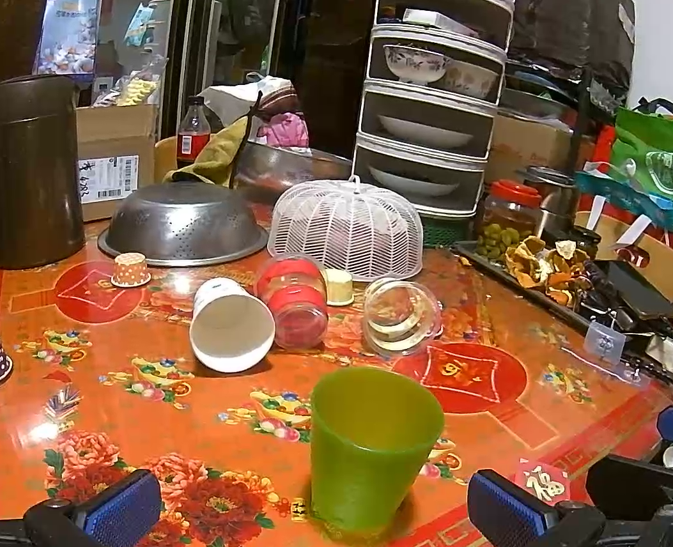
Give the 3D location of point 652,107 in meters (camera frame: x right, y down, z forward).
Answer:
(0.865, -0.506, 1.049)

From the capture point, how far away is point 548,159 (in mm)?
1010

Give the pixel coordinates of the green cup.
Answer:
(373,448)

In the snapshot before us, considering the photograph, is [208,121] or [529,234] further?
[208,121]

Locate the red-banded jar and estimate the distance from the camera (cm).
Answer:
(294,301), 40.9 cm

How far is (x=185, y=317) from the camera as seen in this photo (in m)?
0.460

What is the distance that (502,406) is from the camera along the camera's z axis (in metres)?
0.401

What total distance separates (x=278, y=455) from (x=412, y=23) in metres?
0.647

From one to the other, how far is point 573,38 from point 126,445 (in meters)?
1.206

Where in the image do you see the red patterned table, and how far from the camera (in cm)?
(536, 423), 38.3 cm

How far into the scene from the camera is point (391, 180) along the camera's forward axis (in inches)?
31.32

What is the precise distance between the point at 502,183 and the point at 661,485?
2.112 ft

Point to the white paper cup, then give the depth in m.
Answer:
[230, 324], 0.373 m

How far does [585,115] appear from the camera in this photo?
39.58 inches

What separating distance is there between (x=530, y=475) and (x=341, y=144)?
134.1 cm

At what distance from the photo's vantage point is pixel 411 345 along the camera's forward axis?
0.451 metres

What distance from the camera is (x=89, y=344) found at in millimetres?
392

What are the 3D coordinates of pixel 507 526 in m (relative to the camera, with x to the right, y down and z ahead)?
(0.045, 0.062, 0.103)

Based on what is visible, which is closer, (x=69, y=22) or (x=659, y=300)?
(x=659, y=300)

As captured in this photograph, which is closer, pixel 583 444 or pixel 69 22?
pixel 583 444

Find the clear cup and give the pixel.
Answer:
[399,314]

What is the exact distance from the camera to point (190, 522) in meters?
0.242
